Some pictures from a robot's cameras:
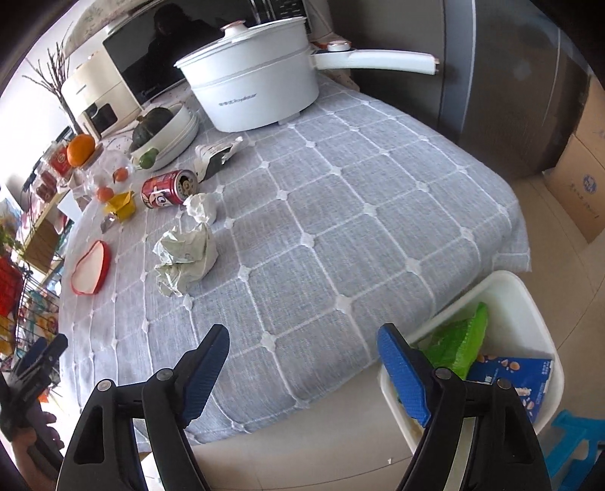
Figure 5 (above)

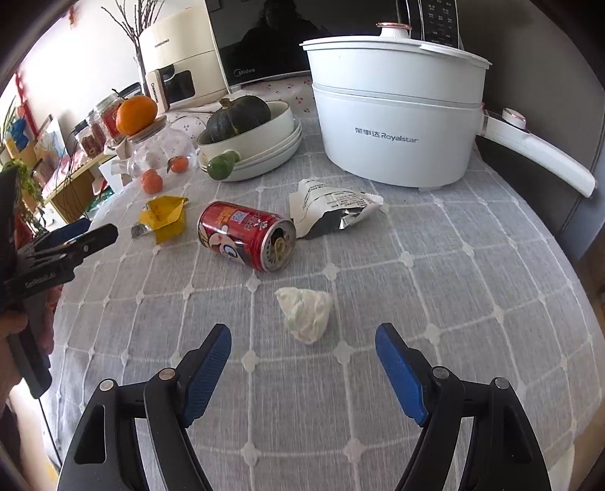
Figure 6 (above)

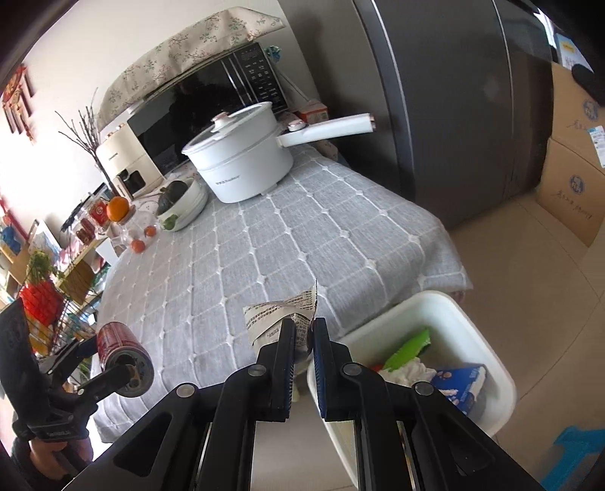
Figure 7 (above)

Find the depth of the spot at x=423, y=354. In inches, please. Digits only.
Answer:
13.6
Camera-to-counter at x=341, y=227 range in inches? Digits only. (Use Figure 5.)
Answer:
8.8
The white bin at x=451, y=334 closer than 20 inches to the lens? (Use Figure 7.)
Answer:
yes
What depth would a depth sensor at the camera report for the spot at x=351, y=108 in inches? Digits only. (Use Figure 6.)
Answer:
7.6
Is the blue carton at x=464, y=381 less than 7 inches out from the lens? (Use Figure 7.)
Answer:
no
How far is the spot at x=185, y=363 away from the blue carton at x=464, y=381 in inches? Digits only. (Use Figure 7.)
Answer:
15.2
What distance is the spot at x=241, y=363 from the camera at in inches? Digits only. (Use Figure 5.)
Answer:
7.3
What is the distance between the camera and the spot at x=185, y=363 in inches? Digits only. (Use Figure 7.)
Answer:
11.5
